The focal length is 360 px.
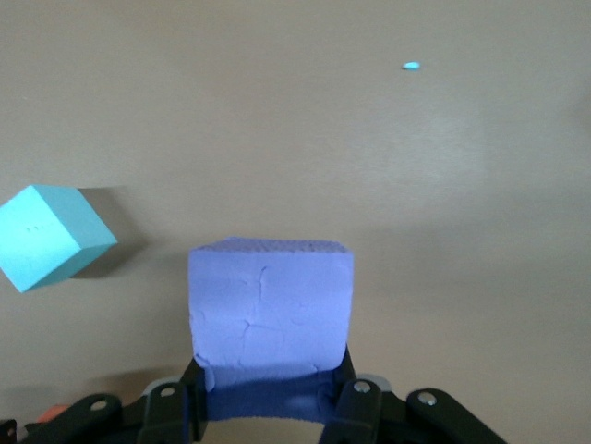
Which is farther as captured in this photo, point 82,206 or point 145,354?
point 145,354

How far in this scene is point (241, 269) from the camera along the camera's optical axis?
0.121 m

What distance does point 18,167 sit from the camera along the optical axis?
0.320 meters

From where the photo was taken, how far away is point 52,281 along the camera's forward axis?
29.3cm

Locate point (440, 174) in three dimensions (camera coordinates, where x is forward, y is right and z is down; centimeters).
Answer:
(32.6, 13.1, -4.5)

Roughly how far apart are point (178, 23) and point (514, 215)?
0.352 m

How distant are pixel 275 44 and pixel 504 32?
8.16 inches

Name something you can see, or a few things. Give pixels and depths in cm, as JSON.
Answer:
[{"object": "purple block", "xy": [270, 315], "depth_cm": 12.3}]

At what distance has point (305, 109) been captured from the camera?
321 millimetres

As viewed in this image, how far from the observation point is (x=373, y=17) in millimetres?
317

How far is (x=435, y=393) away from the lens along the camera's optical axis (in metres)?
0.107

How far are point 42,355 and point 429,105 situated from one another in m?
0.424

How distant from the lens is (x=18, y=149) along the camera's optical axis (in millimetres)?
319

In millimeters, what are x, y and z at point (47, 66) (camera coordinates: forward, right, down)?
(315, -223, -140)

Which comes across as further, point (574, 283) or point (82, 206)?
point (574, 283)

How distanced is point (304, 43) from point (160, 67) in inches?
5.13

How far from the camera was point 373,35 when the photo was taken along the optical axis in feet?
1.044
